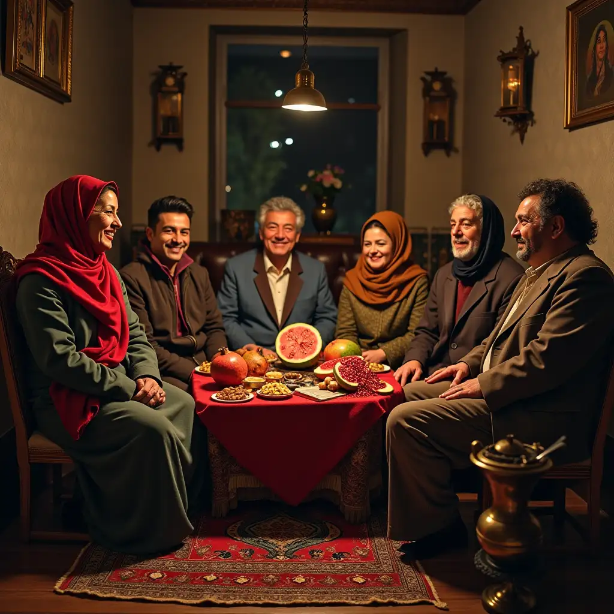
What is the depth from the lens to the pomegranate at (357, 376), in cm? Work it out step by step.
Edges: (345, 357), (383, 394)
True size across the line of sight ≈ 27.2 cm
Apparent size = √((383 - 345)² + (394 - 357)²) = 53 px
Focal length ≈ 730 px
Depth = focal length × true size / apparent size = 730 × 27.2 / 53 = 374.6 cm
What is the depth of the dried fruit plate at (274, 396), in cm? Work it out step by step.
Edges: (256, 395), (292, 396)
True size across the line of sight ≈ 17.8 cm
Apparent size = √((292 - 256)² + (396 - 395)²) = 36 px
Depth = focal length × true size / apparent size = 730 × 17.8 / 36 = 360.9 cm
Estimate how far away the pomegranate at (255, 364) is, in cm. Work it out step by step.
Edges: (245, 351), (263, 376)
True size across the line of sight ≈ 16.8 cm
Apparent size = √((263 - 245)² + (376 - 351)²) = 31 px
Depth = focal length × true size / apparent size = 730 × 16.8 / 31 = 395.6 cm
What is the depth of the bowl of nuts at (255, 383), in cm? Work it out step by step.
Edges: (243, 381), (265, 383)
True size across the line of sight ≈ 11.6 cm
Apparent size = √((265 - 243)² + (383 - 381)²) = 22 px
Depth = focal length × true size / apparent size = 730 × 11.6 / 22 = 384.9 cm
